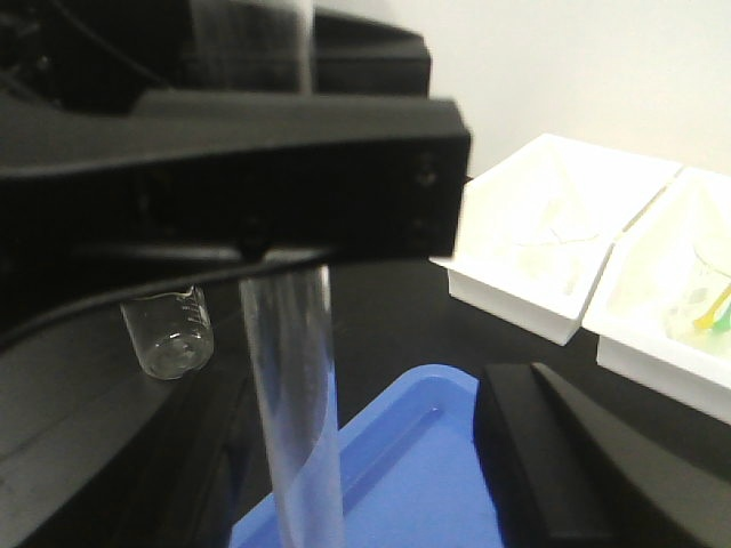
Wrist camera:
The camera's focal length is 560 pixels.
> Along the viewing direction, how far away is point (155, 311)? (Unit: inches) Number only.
18.6
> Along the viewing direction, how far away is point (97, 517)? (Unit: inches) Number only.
2.9
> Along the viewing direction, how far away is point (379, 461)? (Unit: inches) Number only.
17.0
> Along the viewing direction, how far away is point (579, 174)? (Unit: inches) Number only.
26.2
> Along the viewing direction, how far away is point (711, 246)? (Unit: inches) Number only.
23.0
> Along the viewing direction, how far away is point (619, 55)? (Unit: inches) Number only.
25.4
